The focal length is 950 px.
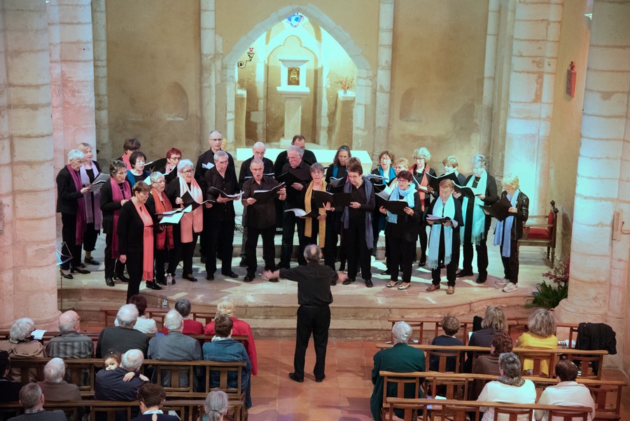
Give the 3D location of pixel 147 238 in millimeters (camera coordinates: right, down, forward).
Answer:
(-1813, 303, 10297)

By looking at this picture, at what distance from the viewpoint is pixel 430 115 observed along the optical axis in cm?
1564

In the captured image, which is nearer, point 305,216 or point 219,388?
point 219,388

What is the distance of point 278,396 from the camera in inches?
356

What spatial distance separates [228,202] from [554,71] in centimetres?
514

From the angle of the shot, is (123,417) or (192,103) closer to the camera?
(123,417)

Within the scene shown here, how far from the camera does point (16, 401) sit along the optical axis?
721cm

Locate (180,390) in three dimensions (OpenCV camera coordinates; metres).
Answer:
(-1.11, 1.49, 7.87)

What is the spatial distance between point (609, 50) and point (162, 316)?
5.14 meters

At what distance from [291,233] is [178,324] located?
12.2ft

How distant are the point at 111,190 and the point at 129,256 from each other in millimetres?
892

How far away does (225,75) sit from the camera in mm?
15516

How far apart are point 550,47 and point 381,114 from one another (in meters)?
3.38

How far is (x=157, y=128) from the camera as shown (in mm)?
15586

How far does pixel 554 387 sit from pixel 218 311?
286cm

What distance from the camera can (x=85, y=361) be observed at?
7.68m

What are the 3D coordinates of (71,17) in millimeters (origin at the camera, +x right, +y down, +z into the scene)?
(-3248, -2563, 12680)

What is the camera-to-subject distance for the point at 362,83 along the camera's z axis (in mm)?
15625

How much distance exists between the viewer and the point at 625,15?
943 cm

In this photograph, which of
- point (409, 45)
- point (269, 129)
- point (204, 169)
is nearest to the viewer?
point (204, 169)

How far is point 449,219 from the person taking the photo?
10.7m

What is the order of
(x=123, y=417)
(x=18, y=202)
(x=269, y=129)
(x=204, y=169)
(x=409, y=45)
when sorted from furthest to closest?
(x=269, y=129)
(x=409, y=45)
(x=204, y=169)
(x=18, y=202)
(x=123, y=417)

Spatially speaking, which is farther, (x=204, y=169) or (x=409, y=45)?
(x=409, y=45)
